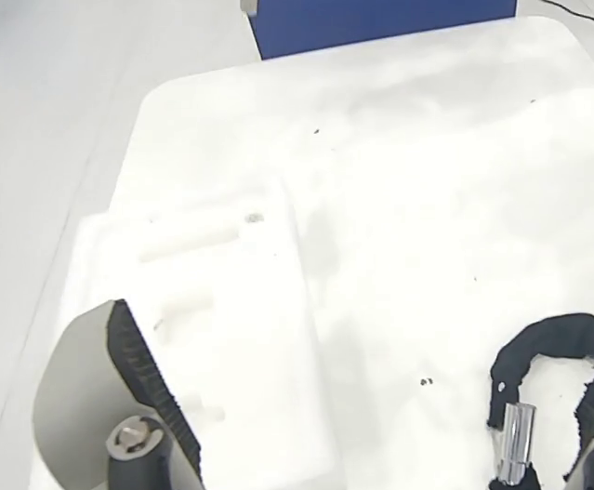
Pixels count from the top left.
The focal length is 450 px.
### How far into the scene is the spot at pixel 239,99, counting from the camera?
0.640 meters

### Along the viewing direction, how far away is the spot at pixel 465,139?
0.486 meters

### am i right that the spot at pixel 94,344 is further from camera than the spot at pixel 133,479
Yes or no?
yes

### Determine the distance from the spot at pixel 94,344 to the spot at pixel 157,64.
2.261 meters

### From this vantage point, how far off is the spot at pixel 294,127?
0.572 meters

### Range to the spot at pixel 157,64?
2.150 meters

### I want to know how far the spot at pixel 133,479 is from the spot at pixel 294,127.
0.527 meters

